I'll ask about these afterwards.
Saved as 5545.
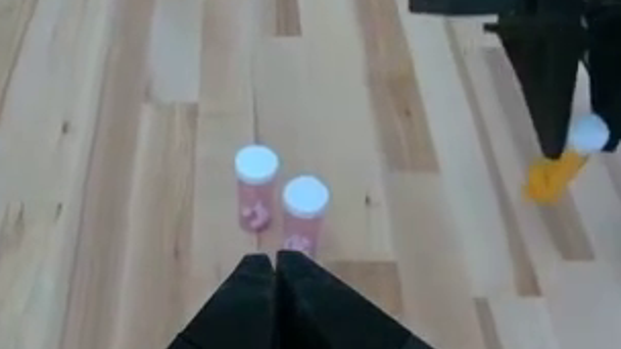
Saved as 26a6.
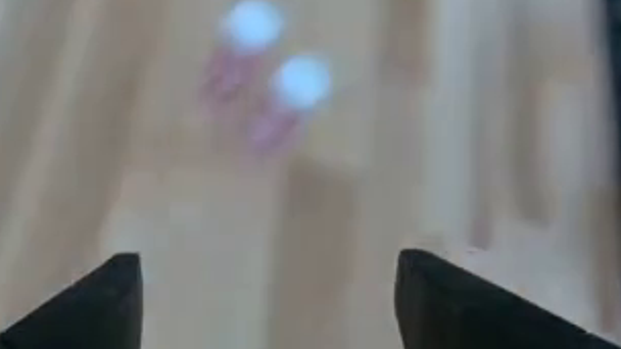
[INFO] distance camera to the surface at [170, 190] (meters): 0.338
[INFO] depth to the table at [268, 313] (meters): 0.336
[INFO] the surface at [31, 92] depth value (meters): 0.326
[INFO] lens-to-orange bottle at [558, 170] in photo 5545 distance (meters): 0.397
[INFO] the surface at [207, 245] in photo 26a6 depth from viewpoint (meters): 0.336
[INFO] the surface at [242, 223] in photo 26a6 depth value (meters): 0.348
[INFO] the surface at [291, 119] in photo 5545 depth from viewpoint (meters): 0.516
